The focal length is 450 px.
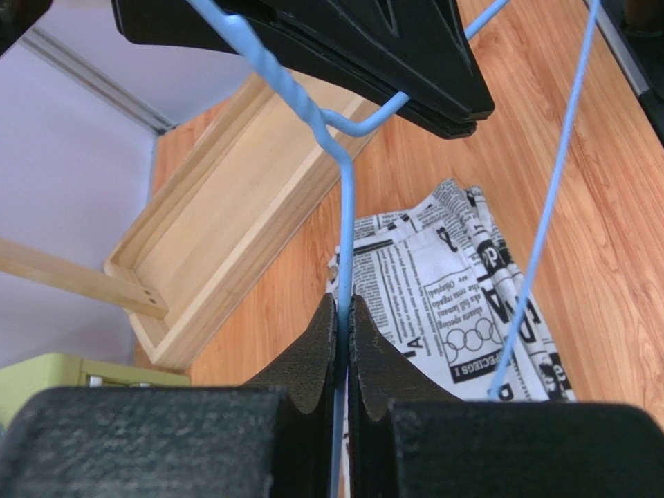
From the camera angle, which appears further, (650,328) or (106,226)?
(106,226)

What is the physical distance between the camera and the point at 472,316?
403 millimetres

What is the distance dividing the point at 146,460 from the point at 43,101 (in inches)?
33.53

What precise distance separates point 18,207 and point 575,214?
27.44 inches

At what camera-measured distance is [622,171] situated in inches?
15.87

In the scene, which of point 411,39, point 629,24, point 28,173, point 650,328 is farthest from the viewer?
point 28,173

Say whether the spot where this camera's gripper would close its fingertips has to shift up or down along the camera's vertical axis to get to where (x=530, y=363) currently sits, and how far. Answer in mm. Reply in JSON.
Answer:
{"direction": "down", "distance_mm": 74}

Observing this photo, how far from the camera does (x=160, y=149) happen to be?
846 mm

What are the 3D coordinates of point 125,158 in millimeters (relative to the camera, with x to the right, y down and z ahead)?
(-373, -163, 823)

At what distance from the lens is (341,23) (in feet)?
0.425

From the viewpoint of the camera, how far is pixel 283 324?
546mm

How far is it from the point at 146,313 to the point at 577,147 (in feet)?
1.875

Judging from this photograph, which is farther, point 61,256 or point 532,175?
point 61,256

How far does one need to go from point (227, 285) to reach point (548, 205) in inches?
14.90

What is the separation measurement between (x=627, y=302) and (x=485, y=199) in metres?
0.164

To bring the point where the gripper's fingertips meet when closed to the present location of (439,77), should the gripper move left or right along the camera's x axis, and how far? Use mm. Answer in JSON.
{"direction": "right", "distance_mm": 28}

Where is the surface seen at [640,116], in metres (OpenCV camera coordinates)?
(0.292, -0.125, 0.413)

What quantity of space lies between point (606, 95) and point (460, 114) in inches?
15.80

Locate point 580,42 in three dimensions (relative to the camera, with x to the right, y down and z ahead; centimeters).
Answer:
(26.8, -22.3, 47.3)

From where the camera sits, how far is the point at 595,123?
1.422ft

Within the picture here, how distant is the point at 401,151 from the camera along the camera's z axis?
1.795ft

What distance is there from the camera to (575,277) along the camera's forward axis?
0.392 meters

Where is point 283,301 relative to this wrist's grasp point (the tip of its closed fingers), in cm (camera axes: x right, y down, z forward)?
(-6.4, 4.5, 41.0)

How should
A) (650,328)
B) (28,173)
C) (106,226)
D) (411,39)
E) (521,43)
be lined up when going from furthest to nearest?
(106,226), (28,173), (521,43), (650,328), (411,39)

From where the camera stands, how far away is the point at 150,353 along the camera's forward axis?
57.6 cm

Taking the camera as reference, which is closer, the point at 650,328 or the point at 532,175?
the point at 650,328

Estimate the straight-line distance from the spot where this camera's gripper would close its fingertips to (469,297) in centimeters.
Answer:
28.6
